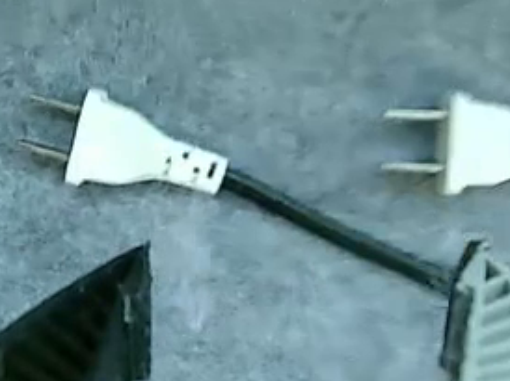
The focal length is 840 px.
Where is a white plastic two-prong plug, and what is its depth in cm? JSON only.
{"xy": [118, 149], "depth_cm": 20.7}
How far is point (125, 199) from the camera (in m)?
0.22
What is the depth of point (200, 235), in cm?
21.9
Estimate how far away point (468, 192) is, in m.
0.21
